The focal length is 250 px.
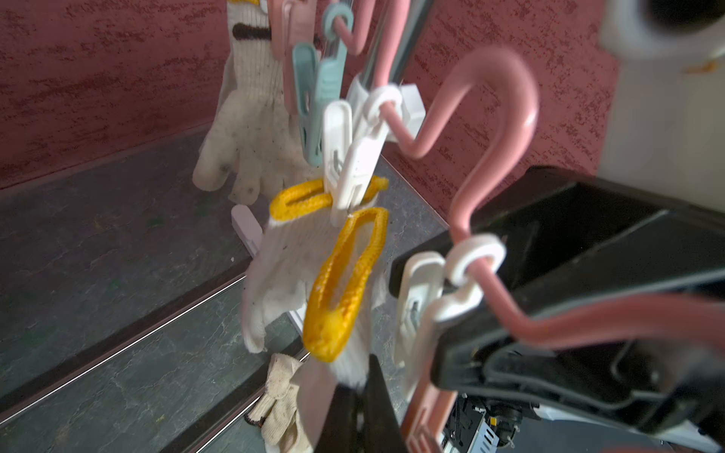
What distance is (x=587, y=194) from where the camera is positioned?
0.321ft

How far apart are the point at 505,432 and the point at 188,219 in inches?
27.78

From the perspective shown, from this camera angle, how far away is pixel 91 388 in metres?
0.338

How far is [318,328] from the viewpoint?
0.234ft

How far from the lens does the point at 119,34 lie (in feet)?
1.239

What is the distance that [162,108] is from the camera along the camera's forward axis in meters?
0.501

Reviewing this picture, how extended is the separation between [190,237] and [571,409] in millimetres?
536

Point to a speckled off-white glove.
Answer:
[251,129]

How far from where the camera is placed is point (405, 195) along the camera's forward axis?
0.684m

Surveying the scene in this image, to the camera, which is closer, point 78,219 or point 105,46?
point 105,46

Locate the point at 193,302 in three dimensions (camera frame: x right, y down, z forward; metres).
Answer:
(-0.253, 0.111, 0.388)

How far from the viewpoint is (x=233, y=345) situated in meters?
0.410

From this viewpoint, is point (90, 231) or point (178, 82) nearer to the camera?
point (90, 231)

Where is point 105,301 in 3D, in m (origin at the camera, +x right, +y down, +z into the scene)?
(-0.383, 0.109, 0.382)

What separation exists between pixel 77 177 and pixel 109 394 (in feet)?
1.137

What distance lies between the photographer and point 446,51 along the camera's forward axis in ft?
1.746

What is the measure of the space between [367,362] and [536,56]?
1.864 feet

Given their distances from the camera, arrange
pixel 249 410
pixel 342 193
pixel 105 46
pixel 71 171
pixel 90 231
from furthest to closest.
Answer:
pixel 71 171, pixel 90 231, pixel 105 46, pixel 249 410, pixel 342 193
